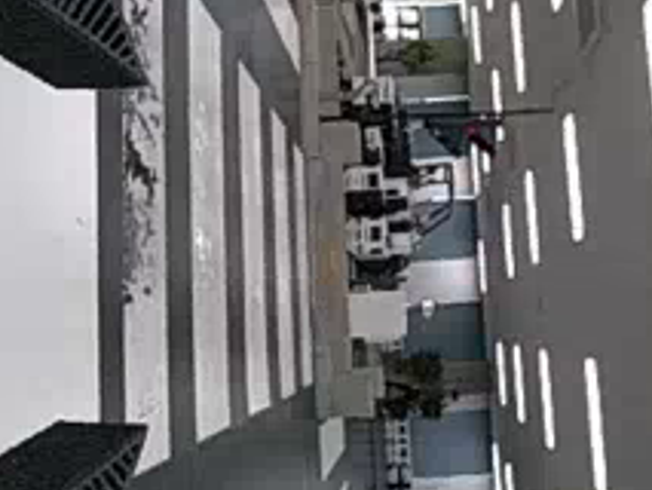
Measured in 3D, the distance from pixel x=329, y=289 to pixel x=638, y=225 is 11.4 feet.
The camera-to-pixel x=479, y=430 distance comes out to 42.8 feet.
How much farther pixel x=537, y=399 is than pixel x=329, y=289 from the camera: 5.3 feet.
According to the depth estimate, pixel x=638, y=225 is 15.2 feet from the camera.
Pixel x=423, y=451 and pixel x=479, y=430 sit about 3.9 feet from each other.
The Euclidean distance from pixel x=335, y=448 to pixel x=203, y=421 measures 14.9 feet.
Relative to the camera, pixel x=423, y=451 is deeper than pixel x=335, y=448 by 19.2 feet.
